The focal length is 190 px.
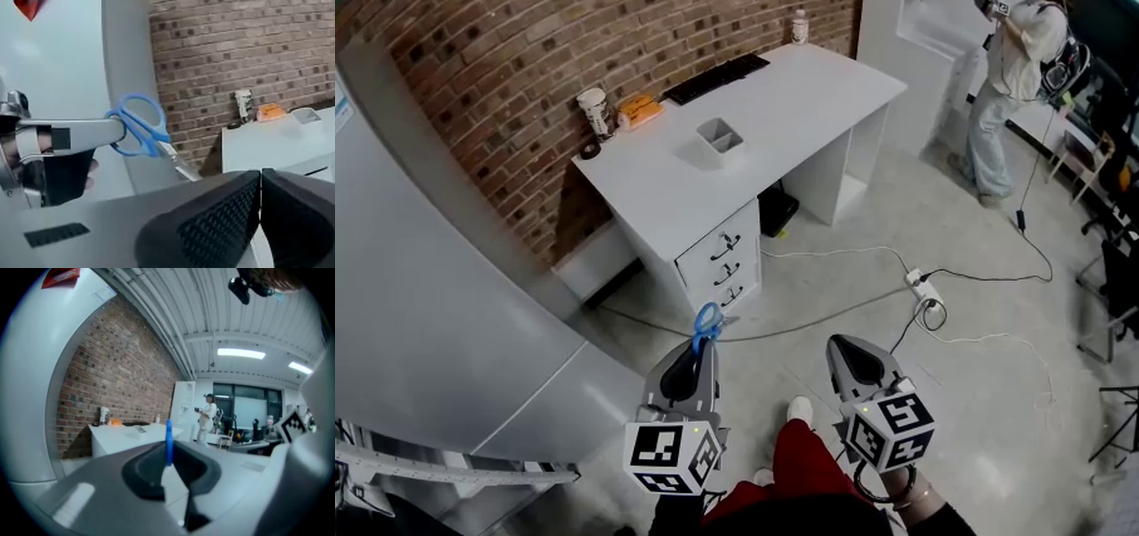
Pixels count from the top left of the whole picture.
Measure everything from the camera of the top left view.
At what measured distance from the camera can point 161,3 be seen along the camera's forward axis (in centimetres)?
102.3

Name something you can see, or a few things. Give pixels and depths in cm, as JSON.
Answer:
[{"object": "scissors", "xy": [143, 126], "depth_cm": 25.1}]

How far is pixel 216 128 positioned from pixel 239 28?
603mm

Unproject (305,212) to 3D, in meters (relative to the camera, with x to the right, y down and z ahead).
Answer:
(0.050, 0.035, 0.065)

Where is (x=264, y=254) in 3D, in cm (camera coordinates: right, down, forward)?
(32.0, 49.6, 68.5)

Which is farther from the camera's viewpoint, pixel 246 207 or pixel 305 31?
pixel 305 31

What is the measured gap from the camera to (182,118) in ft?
3.802

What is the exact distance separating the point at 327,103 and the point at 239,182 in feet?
3.683

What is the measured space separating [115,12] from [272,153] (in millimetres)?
707

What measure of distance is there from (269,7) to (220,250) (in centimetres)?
121.4

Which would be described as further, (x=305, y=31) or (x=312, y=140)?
(x=305, y=31)

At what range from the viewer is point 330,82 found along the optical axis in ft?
2.841

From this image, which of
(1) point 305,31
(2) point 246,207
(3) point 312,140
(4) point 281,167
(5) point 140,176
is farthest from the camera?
(1) point 305,31

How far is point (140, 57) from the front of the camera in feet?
2.838

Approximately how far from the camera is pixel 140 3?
2.847ft

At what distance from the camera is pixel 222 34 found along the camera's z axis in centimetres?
97.3

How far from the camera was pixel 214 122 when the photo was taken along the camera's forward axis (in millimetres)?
1117

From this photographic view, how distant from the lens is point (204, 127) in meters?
1.141
